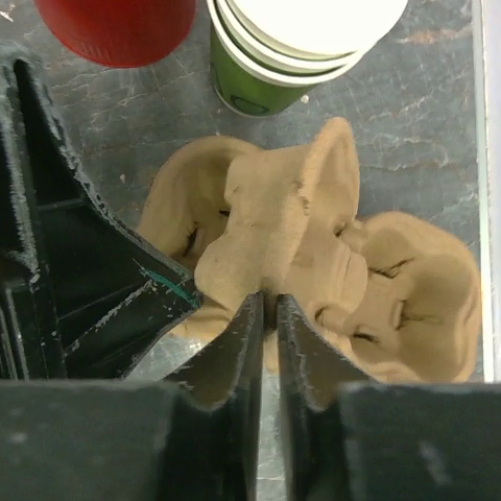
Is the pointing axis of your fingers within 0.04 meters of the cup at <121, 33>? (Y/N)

N

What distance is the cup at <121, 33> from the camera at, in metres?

0.263 meters

